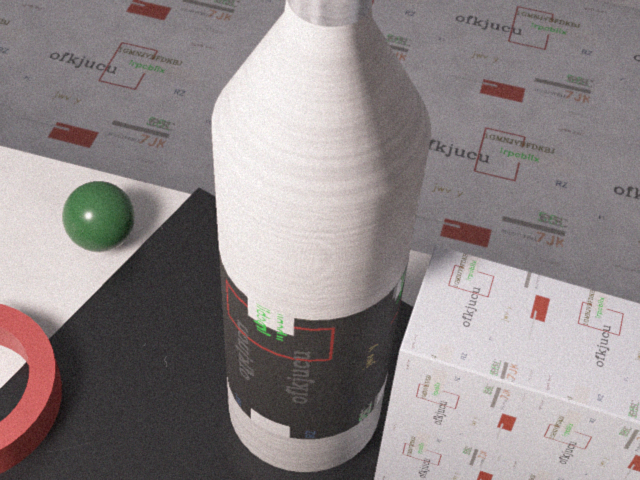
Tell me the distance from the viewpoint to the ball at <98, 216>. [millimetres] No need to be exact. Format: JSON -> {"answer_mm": 626}
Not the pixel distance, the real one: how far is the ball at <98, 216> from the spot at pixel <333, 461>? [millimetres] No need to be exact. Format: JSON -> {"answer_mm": 206}
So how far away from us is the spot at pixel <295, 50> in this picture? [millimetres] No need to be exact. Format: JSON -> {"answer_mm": 364}
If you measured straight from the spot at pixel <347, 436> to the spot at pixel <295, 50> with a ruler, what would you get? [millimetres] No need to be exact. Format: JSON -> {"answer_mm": 254}
